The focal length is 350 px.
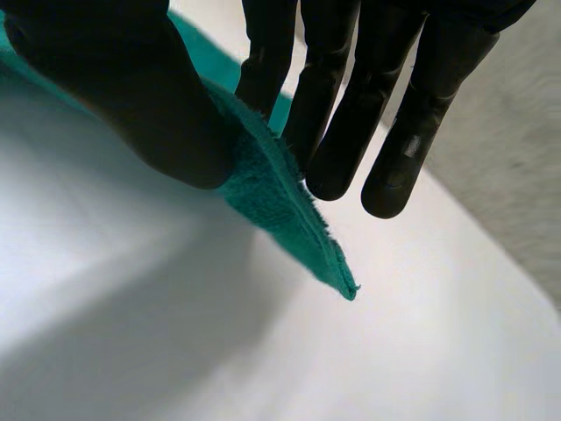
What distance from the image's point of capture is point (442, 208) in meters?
0.54

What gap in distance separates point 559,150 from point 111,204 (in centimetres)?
60.1

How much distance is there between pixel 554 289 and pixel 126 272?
671mm

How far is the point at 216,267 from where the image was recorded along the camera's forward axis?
234 mm

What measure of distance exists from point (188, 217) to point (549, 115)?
1.778 ft

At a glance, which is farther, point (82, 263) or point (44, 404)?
point (82, 263)

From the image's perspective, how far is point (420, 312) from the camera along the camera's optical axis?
0.34 m

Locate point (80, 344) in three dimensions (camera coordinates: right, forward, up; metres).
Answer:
(-0.096, 0.166, -0.066)

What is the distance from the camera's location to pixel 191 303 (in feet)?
0.69

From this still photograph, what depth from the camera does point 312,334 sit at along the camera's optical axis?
247 mm

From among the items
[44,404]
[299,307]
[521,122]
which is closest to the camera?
[44,404]

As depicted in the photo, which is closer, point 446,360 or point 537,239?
point 446,360

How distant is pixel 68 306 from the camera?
172mm

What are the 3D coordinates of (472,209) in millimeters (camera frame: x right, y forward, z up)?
(339, 595, -3)

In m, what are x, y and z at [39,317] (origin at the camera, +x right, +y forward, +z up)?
(-0.114, 0.163, -0.052)

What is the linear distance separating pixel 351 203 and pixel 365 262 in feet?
0.26

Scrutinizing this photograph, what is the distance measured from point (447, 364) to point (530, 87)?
1.394 ft

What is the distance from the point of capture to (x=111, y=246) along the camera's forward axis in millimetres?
202

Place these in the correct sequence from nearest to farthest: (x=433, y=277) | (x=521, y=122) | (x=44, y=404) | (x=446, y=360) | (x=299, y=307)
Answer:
(x=44, y=404) < (x=299, y=307) < (x=446, y=360) < (x=433, y=277) < (x=521, y=122)

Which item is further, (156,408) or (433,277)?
(433,277)

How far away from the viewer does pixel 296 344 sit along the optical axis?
0.23 metres

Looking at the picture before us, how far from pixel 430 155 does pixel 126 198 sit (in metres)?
0.54

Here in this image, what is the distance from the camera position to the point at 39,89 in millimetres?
235
